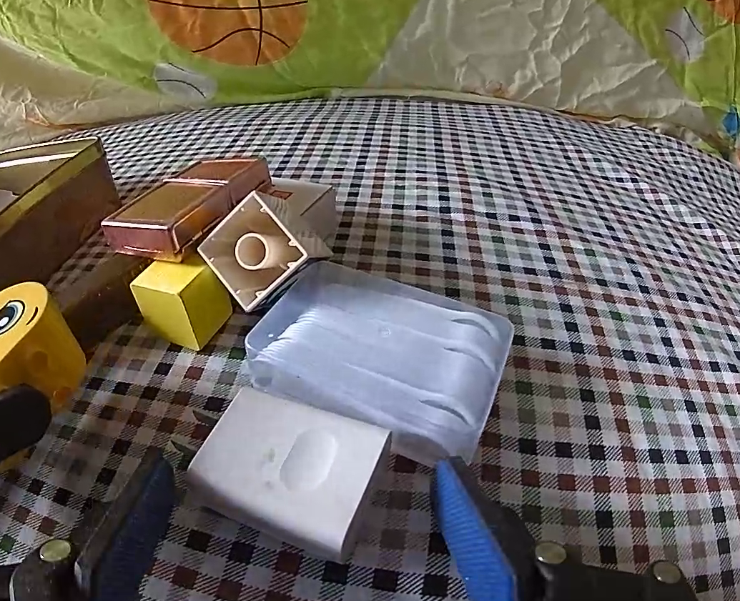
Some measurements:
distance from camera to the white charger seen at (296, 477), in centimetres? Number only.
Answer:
10.2
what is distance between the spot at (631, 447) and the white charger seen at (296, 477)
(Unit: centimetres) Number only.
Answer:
11.7
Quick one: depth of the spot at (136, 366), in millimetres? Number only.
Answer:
154
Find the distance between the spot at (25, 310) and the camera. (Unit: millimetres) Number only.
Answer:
105
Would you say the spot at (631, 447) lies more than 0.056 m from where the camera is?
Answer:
Yes.
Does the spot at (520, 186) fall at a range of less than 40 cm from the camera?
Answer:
Yes.
